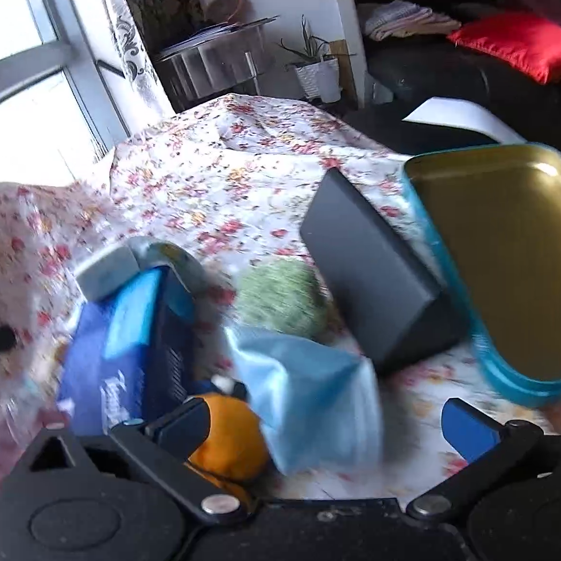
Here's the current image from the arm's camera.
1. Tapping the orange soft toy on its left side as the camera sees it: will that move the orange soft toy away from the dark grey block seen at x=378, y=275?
no
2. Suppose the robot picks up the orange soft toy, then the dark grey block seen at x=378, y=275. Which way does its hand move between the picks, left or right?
right
